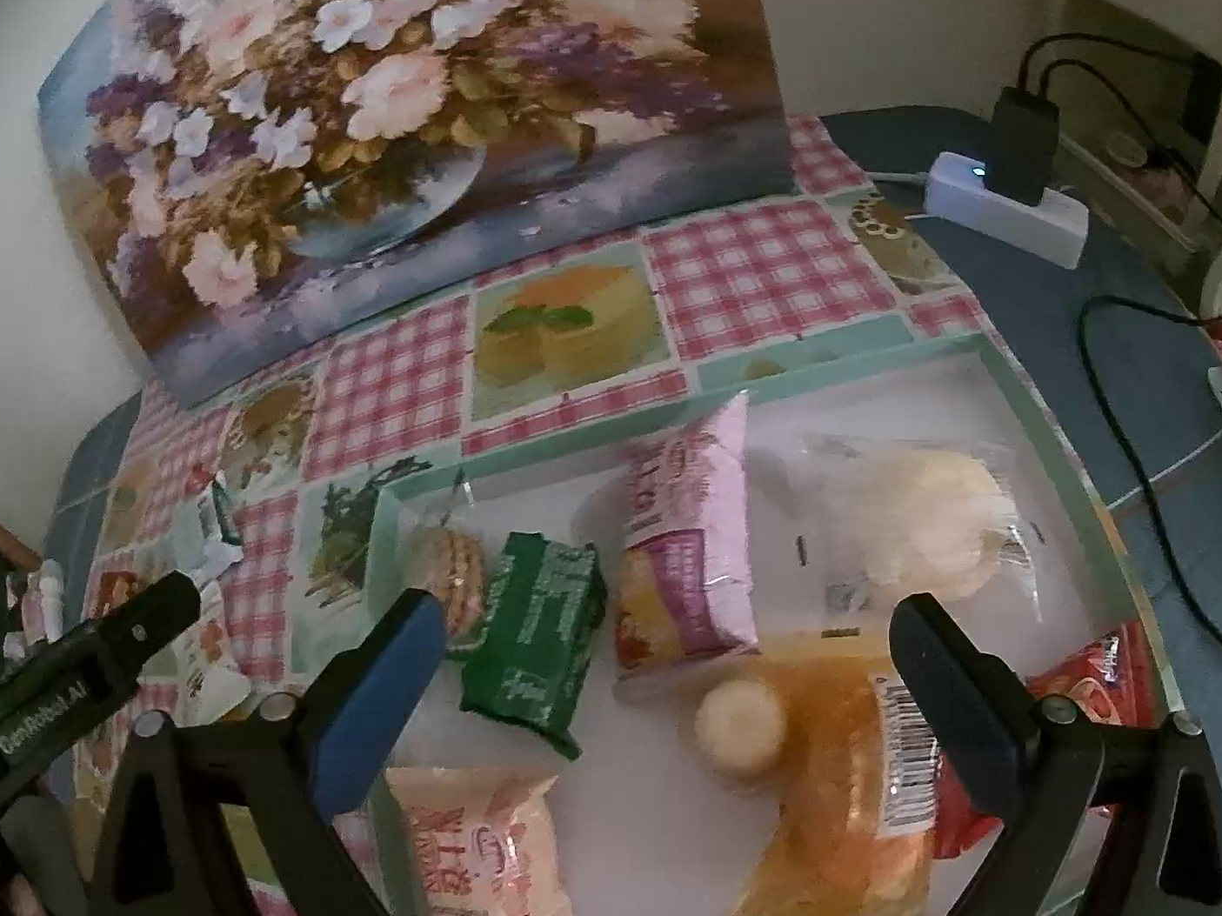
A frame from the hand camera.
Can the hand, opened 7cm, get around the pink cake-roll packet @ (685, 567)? Yes
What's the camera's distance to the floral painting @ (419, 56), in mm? About 245mm
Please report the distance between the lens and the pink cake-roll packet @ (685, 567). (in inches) About 6.4in
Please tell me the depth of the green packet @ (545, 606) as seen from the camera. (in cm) About 18.3cm
